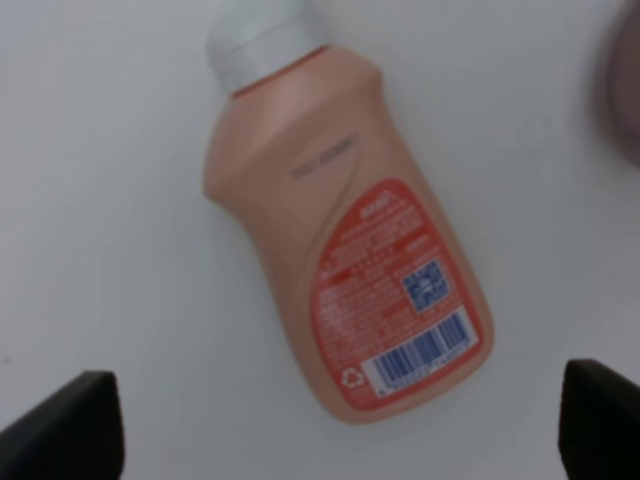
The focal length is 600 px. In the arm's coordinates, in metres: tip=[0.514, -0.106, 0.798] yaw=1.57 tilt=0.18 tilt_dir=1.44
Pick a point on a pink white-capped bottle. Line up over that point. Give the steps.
Pink white-capped bottle: at (349, 269)
Going straight down, the gripper lands at: (310, 309)
Error right in the image ≈ 0.010 m
Error up in the image ≈ 0.010 m
Image right, in the arm's axes = (cos(yaw), sin(yaw)) = (cos(1.57), sin(1.57)) = (0.001, 1.000)
Image up, in the arm's axes = (-sin(yaw), cos(yaw)) = (-1.000, 0.001)
Move = error right × image right + error up × image up = 0.010 × (0.001, 1.000) + 0.010 × (-1.000, 0.001) = (-0.010, 0.010) m
Goal = tip + move = (0.514, -0.106) + (-0.010, 0.010) = (0.504, -0.096) m
Distance to move = √((-0.010)² + 0.010²) = 0.014 m
Lined up to begin with (within 0.02 m)? 0.014 < 0.02, so yes
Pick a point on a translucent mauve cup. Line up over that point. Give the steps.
Translucent mauve cup: at (624, 91)
Going straight down, the gripper lands at: (310, 309)
Error right in the image ≈ 0.099 m
Error up in the image ≈ 0.045 m
Image right, in the arm's axes = (cos(yaw), sin(yaw)) = (cos(1.57), sin(1.57)) = (0.001, 1.000)
Image up, in the arm's axes = (-sin(yaw), cos(yaw)) = (-1.000, 0.001)
Move = error right × image right + error up × image up = 0.099 × (0.001, 1.000) + 0.045 × (-1.000, 0.001) = (-0.045, 0.099) m
Goal = tip + move = (0.514, -0.106) + (-0.045, 0.099) = (0.469, -0.007) m
Distance to move = √((-0.045)² + 0.099²) = 0.109 m
Lined up to begin with (within 0.02 m)? 0.109 ≥ 0.02, so no
